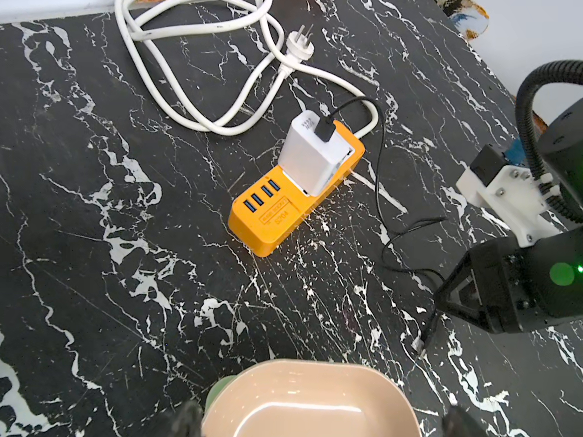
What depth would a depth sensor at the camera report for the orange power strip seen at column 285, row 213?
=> 11.7 inches
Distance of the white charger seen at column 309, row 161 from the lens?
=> 11.2 inches
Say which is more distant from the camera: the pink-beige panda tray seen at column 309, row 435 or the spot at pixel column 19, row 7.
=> the spot at pixel column 19, row 7
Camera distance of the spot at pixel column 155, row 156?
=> 12.8 inches
